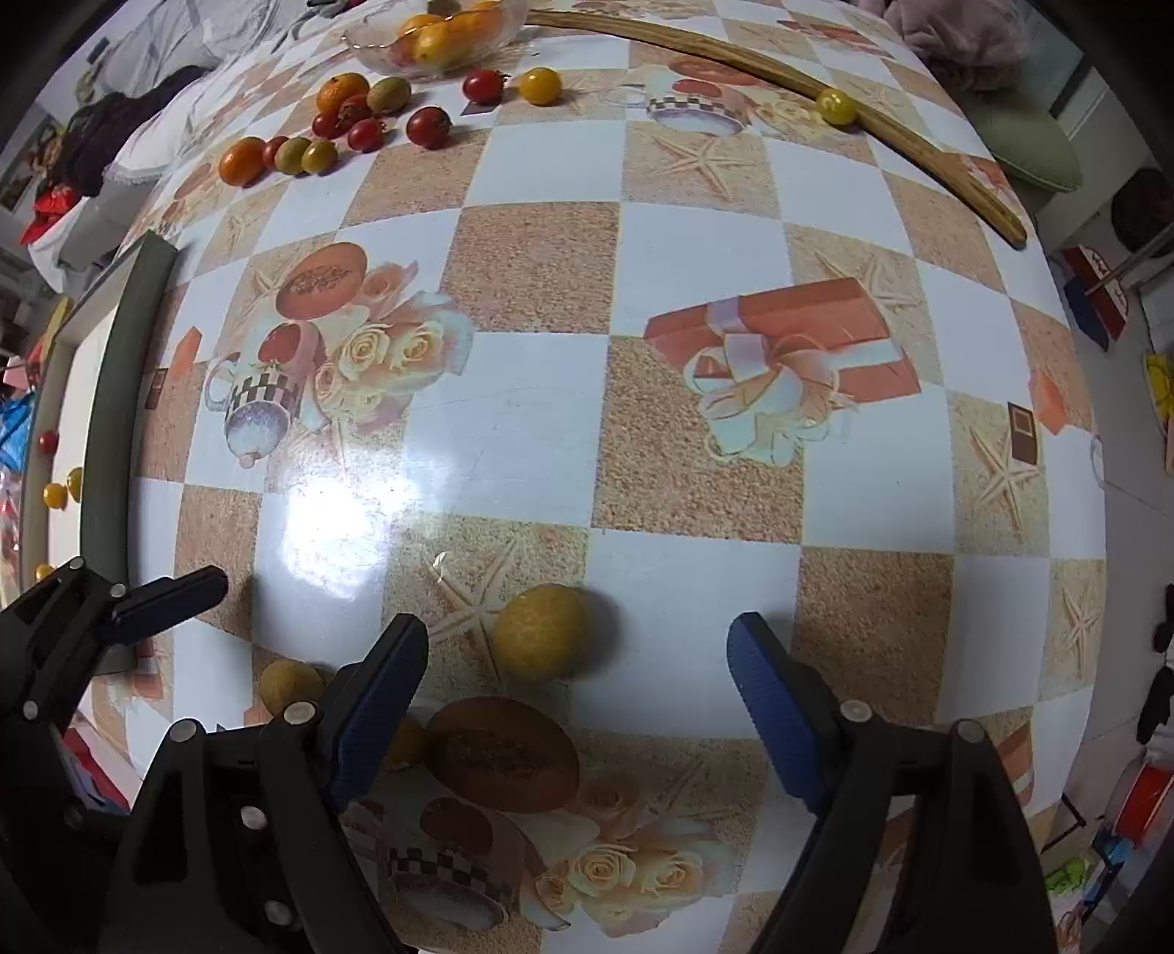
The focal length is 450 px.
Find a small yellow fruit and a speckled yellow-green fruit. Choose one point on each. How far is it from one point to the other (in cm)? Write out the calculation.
Small yellow fruit: at (409, 746), depth ≈ 11.7 cm
Speckled yellow-green fruit: at (540, 634), depth ≈ 11.1 cm
Gap across the image ≈ 5.9 cm
Depth gap = 11.7 − 11.1 = 0.6 cm
Total distance = √(gap across the image² + depth gap²) = √(5.9² + 0.6²) = 5.9 cm
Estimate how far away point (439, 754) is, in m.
0.129
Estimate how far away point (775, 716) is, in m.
0.083
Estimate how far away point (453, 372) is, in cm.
14.6
